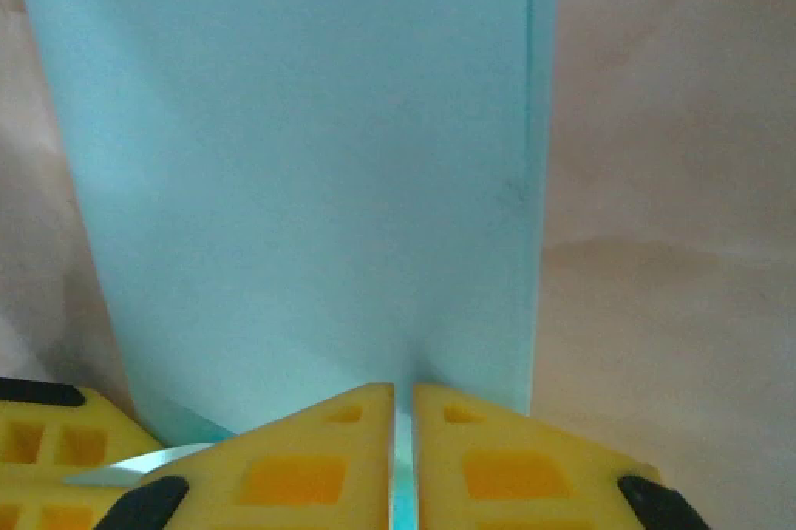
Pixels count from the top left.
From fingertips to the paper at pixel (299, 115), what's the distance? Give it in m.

0.048 meters

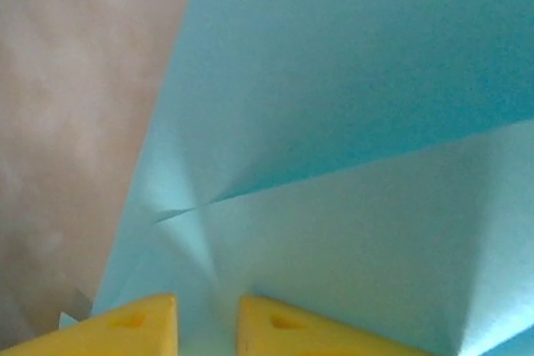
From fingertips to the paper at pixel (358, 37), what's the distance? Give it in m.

0.056 meters

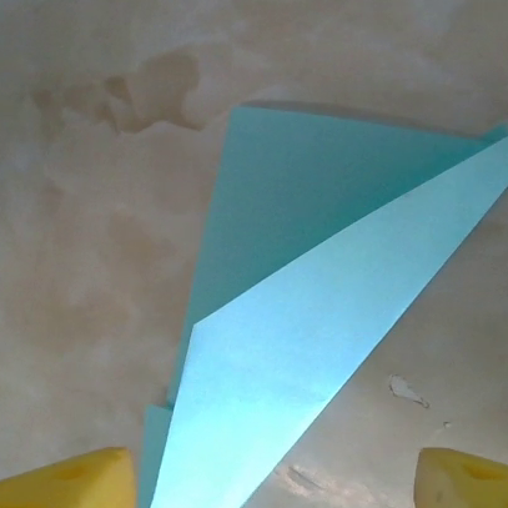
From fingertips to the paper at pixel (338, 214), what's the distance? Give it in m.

0.074 meters

